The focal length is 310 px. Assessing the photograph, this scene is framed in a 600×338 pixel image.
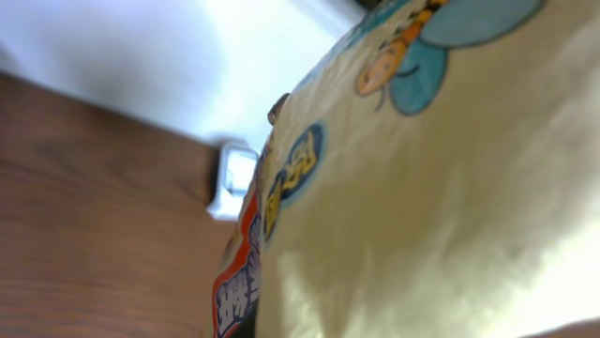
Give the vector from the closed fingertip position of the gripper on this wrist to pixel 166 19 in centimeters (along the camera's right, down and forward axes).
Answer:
(-16.3, -21.5, 26.9)

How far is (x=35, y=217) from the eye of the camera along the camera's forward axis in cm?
40.8

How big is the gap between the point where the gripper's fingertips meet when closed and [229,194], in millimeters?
475

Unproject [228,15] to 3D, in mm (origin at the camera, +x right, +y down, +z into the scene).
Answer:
(-90, -187, 368)

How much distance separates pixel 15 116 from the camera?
1.433ft

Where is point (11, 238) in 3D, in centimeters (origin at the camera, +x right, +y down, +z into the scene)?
(-37.2, 8.7, 38.6)

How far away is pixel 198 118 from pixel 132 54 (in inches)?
6.64

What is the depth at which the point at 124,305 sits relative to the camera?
1.435ft

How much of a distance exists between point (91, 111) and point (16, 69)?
10.4 cm

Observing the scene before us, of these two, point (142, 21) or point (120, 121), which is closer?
point (142, 21)

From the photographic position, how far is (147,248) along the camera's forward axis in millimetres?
487

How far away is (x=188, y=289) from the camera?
1.661 feet

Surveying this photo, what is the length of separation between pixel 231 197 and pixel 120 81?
0.254 meters

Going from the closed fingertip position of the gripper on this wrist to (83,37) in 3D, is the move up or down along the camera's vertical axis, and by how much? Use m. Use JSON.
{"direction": "up", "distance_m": 0.199}

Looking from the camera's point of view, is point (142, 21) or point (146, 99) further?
point (146, 99)

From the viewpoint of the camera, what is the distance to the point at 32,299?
37.8cm

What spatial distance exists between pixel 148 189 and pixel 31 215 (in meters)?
0.157

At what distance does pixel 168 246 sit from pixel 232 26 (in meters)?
0.362

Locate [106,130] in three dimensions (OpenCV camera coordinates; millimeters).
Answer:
(-333, -68, 514)

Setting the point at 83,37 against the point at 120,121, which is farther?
the point at 120,121

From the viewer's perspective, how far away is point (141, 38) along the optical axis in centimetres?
38.2

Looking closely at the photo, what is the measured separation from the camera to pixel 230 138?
628 mm

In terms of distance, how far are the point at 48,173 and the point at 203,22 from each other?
31.6 cm

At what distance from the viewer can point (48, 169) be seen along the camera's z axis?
1.439 feet
